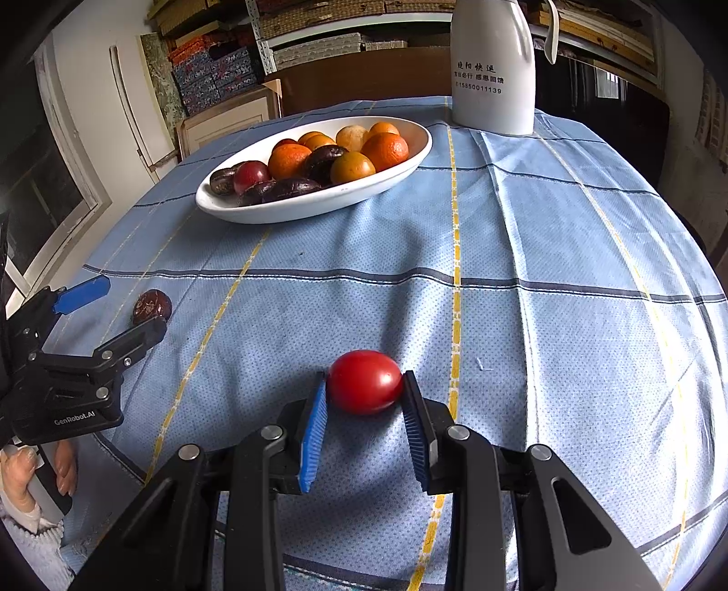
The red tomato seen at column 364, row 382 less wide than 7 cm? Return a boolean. true
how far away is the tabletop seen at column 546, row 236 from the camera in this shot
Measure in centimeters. 17.7 cm
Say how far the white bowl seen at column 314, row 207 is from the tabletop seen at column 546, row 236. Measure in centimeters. 17.7 cm
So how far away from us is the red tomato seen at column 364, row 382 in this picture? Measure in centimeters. 10.9 cm
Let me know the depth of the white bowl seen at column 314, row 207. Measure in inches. 7.6 in
